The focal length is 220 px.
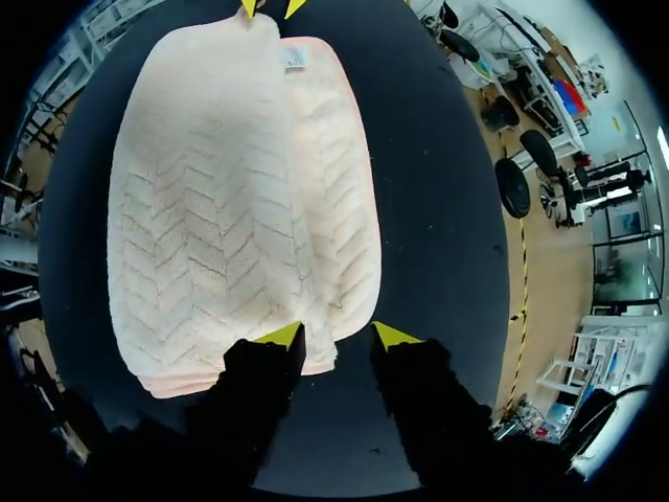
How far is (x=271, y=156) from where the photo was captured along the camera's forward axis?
157 millimetres

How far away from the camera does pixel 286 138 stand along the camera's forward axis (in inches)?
6.34

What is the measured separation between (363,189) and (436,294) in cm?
11.6

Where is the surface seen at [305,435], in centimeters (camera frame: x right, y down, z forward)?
(-3.2, 17.4, 14.8)

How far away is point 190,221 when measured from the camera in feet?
0.46

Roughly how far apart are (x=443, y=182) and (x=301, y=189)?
0.471ft

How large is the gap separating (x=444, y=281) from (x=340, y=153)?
150 millimetres

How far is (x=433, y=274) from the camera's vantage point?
18.9 centimetres

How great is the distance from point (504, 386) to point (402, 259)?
1.79 m

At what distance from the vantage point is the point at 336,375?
0.16 meters

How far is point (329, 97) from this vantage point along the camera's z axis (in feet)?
0.56

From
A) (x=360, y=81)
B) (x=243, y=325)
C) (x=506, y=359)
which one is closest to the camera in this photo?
(x=243, y=325)

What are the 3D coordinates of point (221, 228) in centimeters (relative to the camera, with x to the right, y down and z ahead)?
(-8.8, -1.5, 14.6)

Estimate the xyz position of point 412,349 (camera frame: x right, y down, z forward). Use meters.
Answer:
(0.031, 0.044, 0.084)

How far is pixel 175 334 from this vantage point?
0.418 ft

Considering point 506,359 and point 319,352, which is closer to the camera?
point 319,352

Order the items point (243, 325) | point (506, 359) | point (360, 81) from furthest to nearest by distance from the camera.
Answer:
point (506, 359)
point (360, 81)
point (243, 325)

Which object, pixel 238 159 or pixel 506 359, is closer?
pixel 238 159

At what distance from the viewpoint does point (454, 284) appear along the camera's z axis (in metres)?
0.19

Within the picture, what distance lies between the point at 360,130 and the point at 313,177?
6.5 cm

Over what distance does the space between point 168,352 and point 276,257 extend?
0.12 meters

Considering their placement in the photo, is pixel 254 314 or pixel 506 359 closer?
pixel 254 314

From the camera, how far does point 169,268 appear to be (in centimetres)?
13.4
